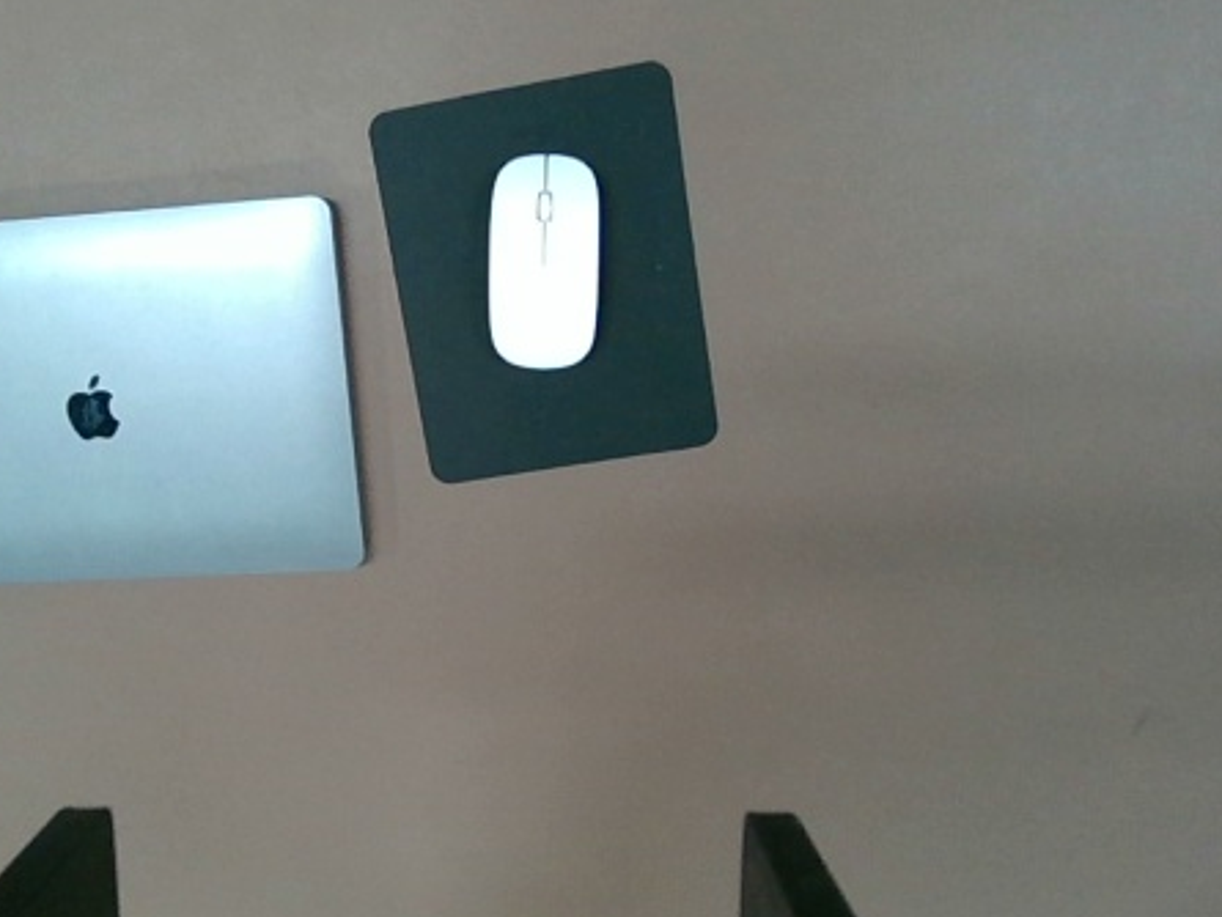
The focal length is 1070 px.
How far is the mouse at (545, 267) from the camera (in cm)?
56.2
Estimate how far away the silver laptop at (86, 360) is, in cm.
62.0
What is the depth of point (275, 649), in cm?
64.3
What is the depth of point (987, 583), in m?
0.60
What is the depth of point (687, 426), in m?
0.60
